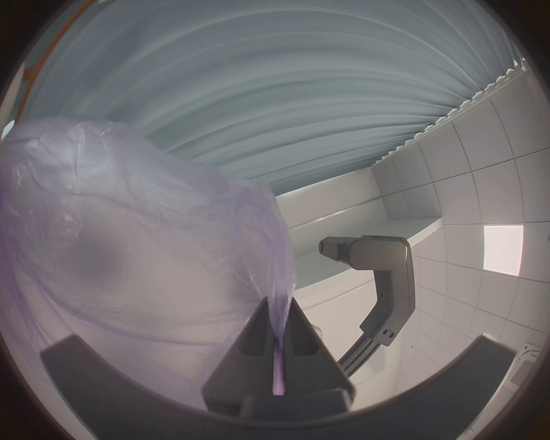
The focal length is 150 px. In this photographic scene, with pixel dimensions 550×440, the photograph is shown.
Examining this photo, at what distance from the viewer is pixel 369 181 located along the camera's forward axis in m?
1.83

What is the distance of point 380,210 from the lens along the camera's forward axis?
1830 millimetres

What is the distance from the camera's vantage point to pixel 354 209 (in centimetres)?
193.6

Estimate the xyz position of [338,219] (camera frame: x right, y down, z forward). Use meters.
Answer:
(0.901, -0.001, 1.978)

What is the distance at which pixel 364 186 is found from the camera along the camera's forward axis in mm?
1863

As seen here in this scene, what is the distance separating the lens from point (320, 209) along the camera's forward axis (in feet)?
6.56

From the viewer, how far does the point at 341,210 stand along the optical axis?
197.3 centimetres

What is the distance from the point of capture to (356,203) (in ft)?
6.30

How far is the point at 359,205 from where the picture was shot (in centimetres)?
191.9

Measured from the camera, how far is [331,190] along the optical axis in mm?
1910
